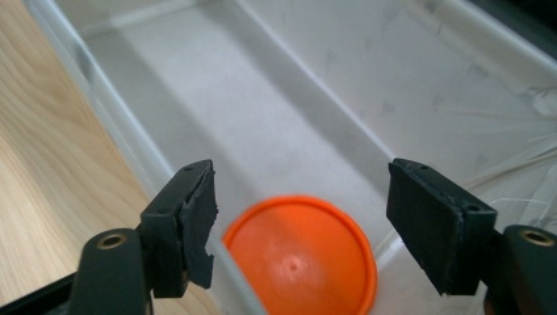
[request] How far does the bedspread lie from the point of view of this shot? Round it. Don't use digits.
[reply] can't see any bedspread
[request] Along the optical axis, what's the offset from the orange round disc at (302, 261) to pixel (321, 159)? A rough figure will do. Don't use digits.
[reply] sixty-eight millimetres
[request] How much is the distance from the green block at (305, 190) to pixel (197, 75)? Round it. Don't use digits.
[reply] not in frame
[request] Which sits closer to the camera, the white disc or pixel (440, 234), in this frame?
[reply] no white disc in this image
